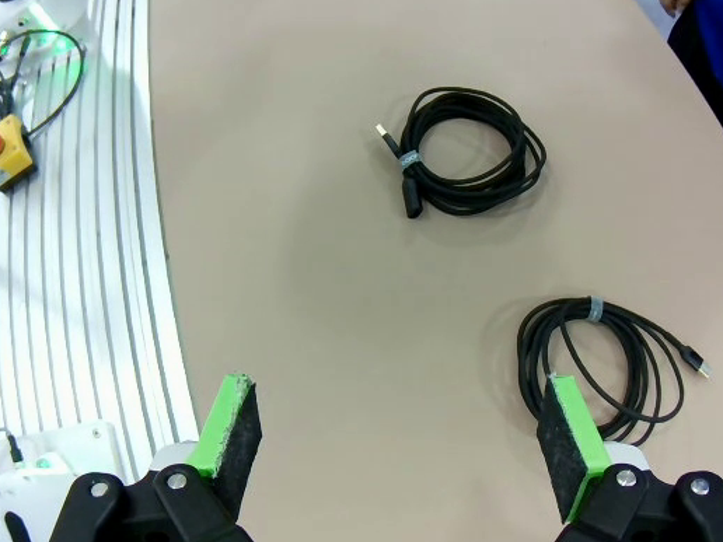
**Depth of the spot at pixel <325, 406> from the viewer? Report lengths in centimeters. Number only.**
37.6

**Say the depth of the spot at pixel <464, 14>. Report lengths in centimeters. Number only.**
50.6

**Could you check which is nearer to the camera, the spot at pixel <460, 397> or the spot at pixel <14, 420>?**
spot at pixel <460, 397>

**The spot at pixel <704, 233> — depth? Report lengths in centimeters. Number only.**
41.7

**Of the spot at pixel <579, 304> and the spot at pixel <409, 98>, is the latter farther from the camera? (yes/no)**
Yes

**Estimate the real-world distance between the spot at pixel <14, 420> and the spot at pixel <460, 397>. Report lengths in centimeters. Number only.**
53.0

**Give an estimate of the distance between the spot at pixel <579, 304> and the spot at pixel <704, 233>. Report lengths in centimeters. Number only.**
17.5

